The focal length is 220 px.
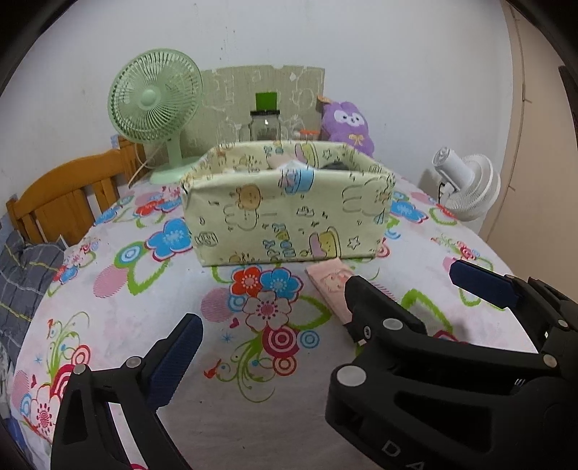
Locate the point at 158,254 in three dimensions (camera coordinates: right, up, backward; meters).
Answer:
(-0.167, -0.002, -0.244)

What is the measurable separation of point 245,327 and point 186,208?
4.48 inches

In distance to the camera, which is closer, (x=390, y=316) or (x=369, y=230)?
(x=390, y=316)

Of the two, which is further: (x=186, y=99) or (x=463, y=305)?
(x=186, y=99)

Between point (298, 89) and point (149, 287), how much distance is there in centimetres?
63.5

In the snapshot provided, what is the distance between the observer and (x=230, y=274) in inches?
8.63

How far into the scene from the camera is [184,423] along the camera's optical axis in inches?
4.07

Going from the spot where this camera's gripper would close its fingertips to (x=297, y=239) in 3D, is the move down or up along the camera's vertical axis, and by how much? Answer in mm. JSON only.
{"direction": "up", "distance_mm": 47}

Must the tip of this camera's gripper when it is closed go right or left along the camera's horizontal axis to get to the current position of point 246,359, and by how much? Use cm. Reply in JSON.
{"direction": "left", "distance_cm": 3.3}

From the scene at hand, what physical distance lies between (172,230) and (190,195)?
0.147m

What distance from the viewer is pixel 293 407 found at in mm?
121

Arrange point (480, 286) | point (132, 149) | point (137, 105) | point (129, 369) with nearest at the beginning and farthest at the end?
point (129, 369) < point (480, 286) < point (137, 105) < point (132, 149)

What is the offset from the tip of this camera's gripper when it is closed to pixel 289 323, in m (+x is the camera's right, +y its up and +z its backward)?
(-0.002, -0.023, -0.046)

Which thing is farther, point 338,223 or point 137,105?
point 137,105

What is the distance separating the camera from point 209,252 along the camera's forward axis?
212 millimetres

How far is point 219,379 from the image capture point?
135 millimetres

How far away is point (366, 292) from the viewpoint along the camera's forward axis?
95 mm

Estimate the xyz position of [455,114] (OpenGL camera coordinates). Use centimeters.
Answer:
(69.1, 58.0, -60.3)

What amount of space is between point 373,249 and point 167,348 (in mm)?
213

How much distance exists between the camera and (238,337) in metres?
0.165

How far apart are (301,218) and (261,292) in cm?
7.7

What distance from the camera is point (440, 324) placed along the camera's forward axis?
16.7 cm

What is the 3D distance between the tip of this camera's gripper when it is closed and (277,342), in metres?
0.048

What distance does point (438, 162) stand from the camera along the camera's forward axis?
60.2 centimetres

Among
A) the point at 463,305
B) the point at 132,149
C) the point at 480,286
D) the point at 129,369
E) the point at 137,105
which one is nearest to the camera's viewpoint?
the point at 129,369

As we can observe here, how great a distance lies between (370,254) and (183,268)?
207 millimetres

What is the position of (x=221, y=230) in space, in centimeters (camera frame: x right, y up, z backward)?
(-6.3, 2.0, -19.4)
